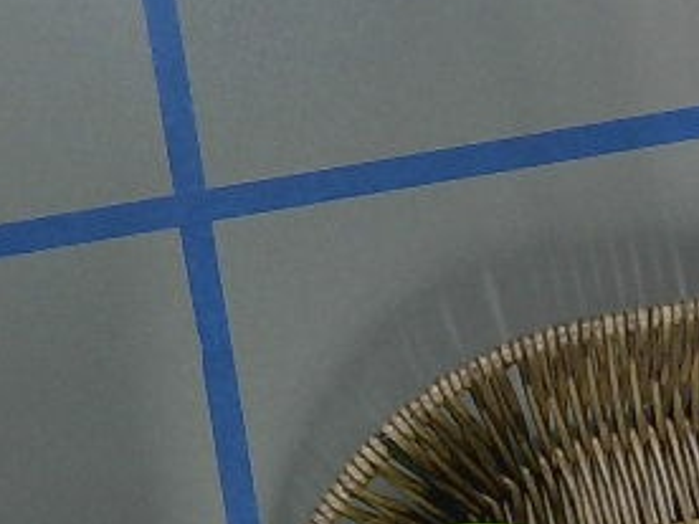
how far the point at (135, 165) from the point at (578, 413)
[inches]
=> I'd say 6 in.
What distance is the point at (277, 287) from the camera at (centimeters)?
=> Maybe 36 cm.
